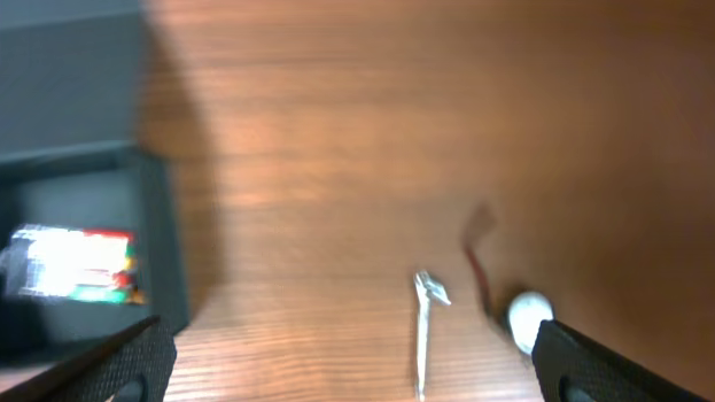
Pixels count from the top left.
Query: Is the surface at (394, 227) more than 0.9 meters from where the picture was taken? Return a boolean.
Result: False
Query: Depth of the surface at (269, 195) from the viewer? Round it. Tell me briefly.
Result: Looks like 0.40 meters.
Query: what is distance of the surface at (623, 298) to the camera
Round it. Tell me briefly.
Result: 0.42 meters, roughly.
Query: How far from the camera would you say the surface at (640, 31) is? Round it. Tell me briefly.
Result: About 0.44 meters from the camera.
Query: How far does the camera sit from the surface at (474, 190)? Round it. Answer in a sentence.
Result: I'd say 0.42 meters.
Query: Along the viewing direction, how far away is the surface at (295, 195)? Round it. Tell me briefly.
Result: Around 0.40 meters.
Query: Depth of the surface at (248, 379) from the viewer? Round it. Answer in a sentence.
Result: It's 0.39 meters away.
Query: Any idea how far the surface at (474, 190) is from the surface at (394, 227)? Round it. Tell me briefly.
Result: Roughly 0.10 meters in a straight line.
